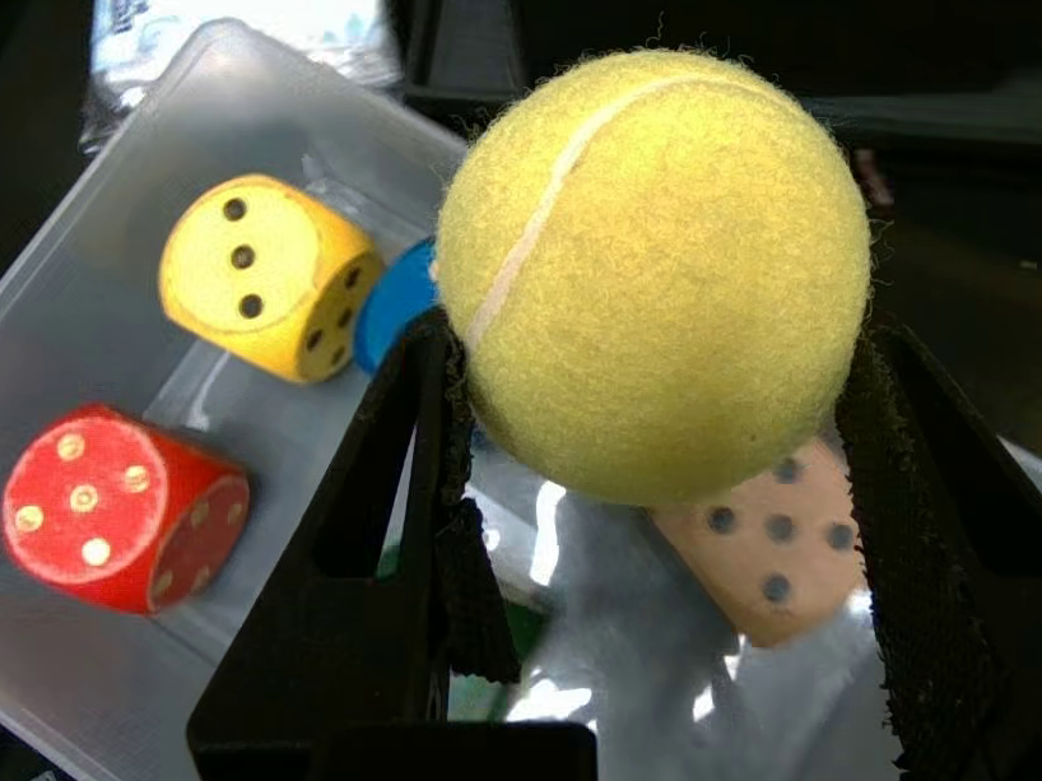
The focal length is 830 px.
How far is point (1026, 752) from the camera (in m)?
0.061
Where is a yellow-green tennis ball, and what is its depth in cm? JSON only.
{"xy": [651, 277], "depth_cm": 9.0}
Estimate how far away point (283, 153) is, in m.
0.269
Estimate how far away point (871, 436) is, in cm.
9.6
